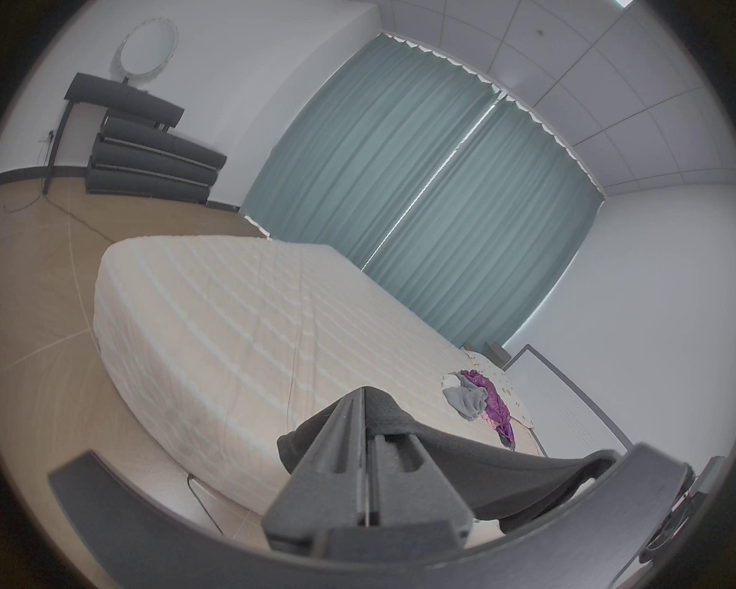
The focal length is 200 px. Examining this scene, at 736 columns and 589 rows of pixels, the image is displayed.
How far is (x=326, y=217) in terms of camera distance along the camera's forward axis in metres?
1.859

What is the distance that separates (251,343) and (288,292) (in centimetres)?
26.7

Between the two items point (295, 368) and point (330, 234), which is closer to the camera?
point (295, 368)

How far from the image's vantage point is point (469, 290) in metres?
1.792

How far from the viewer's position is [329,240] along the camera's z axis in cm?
190.4

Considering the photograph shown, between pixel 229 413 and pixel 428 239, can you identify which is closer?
pixel 229 413

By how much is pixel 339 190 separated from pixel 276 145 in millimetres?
976

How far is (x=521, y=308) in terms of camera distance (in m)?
1.745

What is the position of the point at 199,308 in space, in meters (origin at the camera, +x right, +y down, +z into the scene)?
(-0.337, 0.029, 0.326)

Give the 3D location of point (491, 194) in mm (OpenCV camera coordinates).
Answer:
(1161, -937, 1559)

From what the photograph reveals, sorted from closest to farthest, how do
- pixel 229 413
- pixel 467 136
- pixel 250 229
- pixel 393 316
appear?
pixel 229 413
pixel 393 316
pixel 467 136
pixel 250 229

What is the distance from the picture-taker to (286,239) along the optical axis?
1.983m

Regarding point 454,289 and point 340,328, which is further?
point 454,289

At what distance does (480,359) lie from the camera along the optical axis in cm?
147.1

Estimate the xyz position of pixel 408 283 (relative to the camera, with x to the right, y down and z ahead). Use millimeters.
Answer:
(386, -104, 1874)

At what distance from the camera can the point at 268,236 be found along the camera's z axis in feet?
6.641

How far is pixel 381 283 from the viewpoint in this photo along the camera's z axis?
6.278 feet

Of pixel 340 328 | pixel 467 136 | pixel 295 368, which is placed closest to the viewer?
pixel 295 368

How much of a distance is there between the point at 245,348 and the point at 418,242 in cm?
170.0

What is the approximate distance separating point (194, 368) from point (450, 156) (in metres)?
2.182

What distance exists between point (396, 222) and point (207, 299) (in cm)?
167.5

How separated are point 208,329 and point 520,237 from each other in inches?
90.07

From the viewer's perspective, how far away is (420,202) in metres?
1.687
